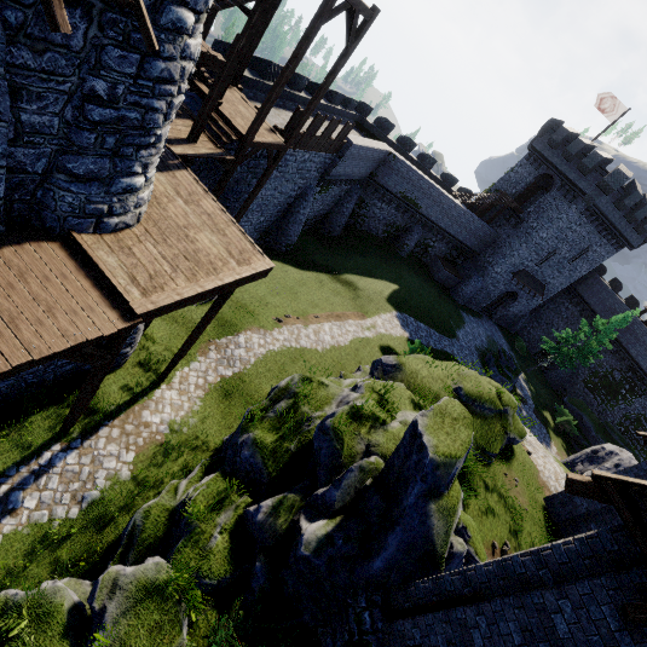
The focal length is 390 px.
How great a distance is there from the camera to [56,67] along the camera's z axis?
573cm

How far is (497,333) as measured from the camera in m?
44.0

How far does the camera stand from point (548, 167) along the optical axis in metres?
39.4

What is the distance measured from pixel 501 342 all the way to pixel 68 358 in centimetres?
4258

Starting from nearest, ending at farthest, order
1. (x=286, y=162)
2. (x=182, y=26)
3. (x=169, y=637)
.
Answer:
(x=182, y=26) < (x=169, y=637) < (x=286, y=162)

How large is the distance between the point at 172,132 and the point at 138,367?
832 centimetres

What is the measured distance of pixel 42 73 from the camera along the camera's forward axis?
223 inches

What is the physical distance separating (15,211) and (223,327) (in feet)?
36.6

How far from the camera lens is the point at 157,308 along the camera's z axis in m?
8.12

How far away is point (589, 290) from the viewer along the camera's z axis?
151ft

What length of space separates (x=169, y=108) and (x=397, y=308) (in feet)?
80.8

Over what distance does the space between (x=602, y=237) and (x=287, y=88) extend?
112ft

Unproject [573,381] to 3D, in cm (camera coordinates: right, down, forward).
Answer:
(2788, 654, 4471)

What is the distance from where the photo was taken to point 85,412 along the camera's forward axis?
11.4 m

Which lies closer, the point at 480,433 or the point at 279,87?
the point at 279,87

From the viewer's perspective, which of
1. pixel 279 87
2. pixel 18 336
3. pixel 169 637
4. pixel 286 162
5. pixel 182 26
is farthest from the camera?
pixel 286 162

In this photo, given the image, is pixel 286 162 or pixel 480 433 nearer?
pixel 480 433

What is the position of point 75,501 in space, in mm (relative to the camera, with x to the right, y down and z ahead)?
(-6595, 4725, 9897)

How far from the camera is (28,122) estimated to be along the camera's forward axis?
19.9ft

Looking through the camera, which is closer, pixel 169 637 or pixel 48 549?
pixel 169 637

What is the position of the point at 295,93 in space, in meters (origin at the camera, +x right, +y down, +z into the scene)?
(-1.74, -13.88, 23.51)

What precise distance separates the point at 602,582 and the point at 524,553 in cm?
122

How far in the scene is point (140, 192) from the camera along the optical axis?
876cm
